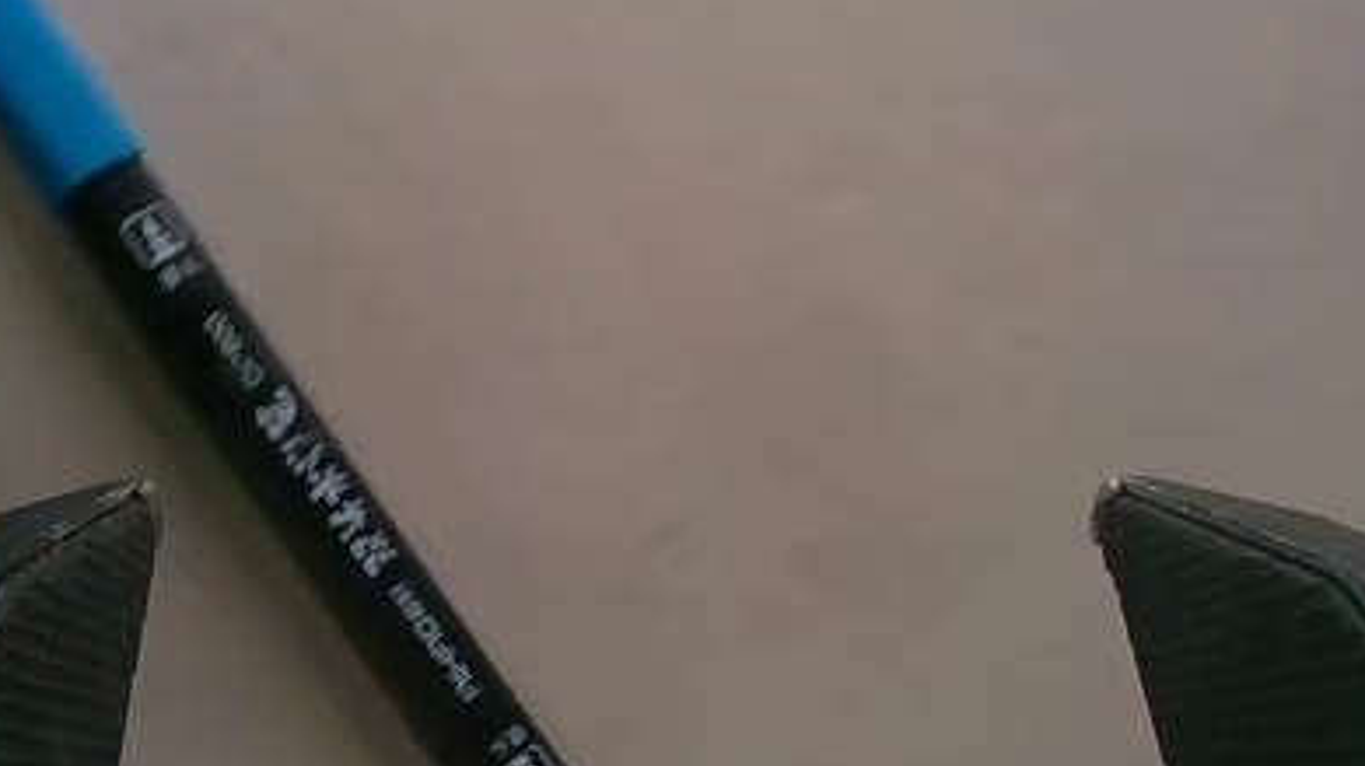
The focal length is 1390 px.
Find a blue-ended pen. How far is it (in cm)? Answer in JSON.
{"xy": [477, 729], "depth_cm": 14.8}
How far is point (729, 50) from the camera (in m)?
0.176
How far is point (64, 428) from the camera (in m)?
0.159
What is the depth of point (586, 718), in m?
0.158
